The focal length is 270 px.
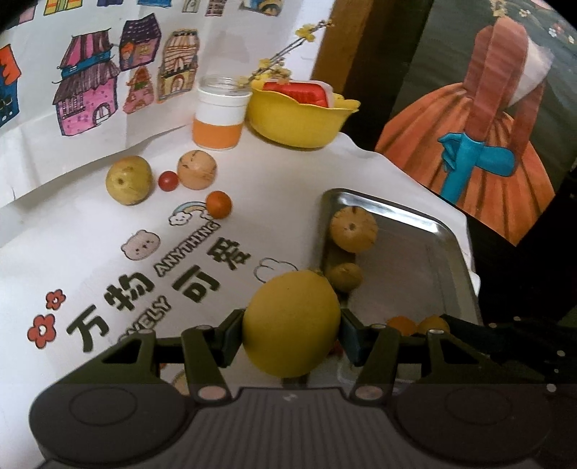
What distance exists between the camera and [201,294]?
8.20 inches

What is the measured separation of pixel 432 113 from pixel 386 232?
52.4cm

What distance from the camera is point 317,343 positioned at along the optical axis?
0.403 feet

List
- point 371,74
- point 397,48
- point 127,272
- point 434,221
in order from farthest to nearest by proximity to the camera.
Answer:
point 371,74 > point 397,48 > point 434,221 > point 127,272

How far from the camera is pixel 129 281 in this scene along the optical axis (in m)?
0.195

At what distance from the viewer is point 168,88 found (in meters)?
0.280

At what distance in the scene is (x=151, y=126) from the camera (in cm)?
29.5

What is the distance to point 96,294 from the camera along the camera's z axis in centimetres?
17.5

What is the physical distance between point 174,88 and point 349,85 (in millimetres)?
401

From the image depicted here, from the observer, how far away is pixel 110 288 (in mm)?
184

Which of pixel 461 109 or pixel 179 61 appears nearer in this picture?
pixel 179 61

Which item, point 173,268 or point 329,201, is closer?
point 173,268

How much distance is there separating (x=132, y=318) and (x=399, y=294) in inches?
9.88

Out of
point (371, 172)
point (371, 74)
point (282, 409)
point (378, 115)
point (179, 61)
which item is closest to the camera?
point (282, 409)

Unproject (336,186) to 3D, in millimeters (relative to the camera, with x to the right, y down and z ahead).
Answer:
(70, -96, 392)

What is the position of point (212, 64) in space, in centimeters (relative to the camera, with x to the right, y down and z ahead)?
(-12.0, -28.9, 32.9)

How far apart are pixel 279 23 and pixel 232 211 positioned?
16.30 inches

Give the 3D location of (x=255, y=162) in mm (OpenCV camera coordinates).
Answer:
(-52, -132, 382)

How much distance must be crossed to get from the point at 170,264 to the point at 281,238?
0.117 m

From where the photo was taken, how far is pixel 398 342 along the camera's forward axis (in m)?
0.085

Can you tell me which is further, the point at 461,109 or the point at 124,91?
the point at 461,109

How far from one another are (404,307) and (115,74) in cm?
39.6

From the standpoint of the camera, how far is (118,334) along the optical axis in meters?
0.161
